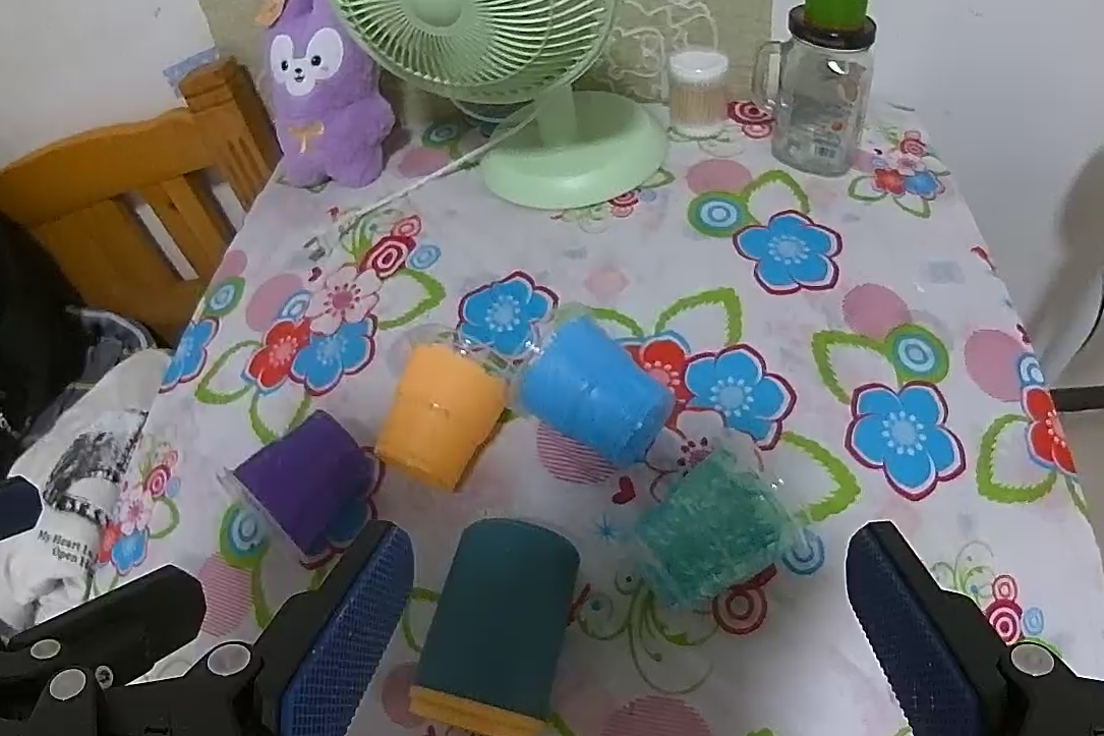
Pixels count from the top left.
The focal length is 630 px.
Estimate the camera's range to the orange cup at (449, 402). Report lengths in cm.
Depth: 34.2 centimeters.
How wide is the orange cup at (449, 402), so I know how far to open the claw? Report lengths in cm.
About 6.0 centimeters.
